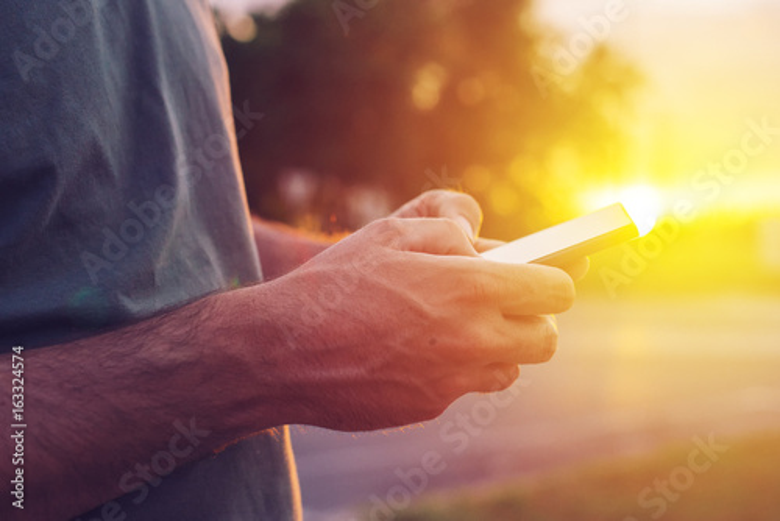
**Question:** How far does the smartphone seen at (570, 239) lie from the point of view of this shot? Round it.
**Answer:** 56 centimeters.

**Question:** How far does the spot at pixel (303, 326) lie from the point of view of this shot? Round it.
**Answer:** 49 centimeters.

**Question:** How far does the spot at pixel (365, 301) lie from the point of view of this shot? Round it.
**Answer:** 50 centimeters.

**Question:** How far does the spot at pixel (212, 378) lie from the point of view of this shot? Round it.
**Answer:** 49 centimeters.

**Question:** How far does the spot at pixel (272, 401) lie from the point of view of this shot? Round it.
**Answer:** 50 centimeters.

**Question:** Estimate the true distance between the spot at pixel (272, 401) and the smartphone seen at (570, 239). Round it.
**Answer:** 17 centimeters.

